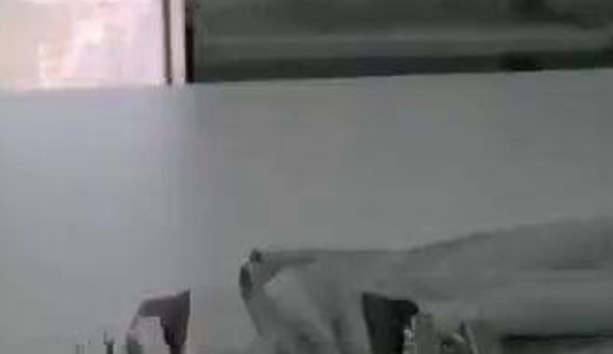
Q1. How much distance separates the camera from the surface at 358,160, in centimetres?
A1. Approximately 44.1 centimetres.

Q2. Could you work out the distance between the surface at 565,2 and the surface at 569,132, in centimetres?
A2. Approximately 126.3 centimetres.

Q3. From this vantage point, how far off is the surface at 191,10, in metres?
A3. Approximately 1.007 metres.

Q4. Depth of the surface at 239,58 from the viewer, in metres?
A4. Approximately 1.135 metres.

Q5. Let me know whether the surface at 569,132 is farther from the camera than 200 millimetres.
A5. Yes.

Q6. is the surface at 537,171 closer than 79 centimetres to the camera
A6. Yes.

